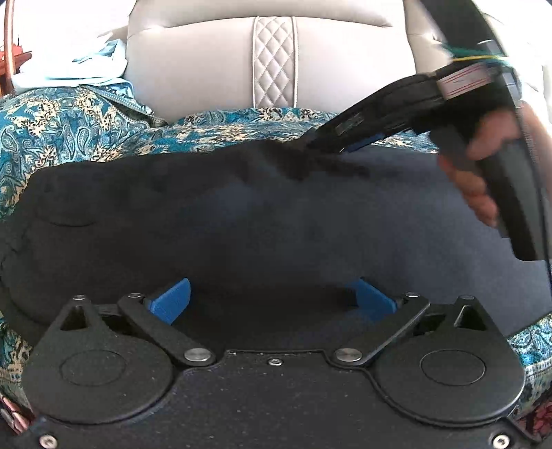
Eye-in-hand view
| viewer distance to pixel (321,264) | 0.17 metres |
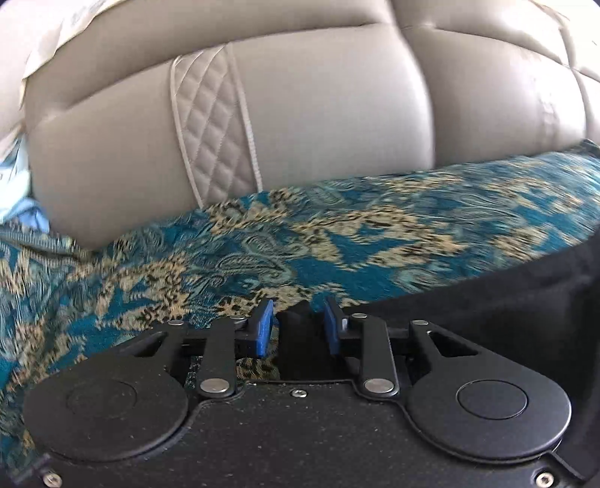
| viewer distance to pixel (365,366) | 0.07 metres |
